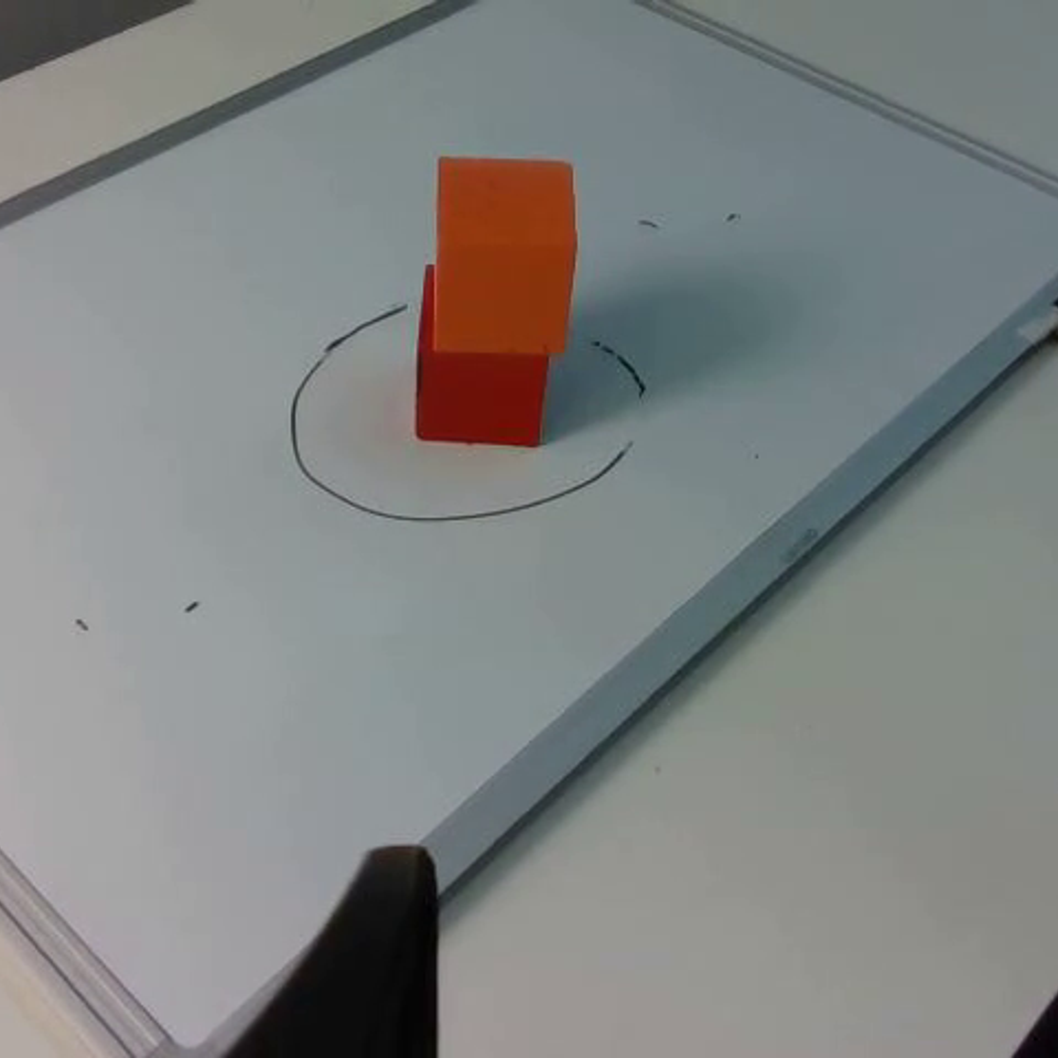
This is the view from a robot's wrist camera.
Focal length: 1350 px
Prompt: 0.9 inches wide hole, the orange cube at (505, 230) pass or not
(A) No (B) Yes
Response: (A) No

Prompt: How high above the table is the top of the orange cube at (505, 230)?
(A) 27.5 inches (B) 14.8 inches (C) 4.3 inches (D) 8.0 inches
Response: (C) 4.3 inches

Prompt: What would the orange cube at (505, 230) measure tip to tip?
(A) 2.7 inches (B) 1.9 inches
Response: (A) 2.7 inches

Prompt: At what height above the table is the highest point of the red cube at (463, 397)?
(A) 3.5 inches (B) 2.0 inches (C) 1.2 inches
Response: (B) 2.0 inches

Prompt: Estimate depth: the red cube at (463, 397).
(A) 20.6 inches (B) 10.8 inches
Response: (A) 20.6 inches

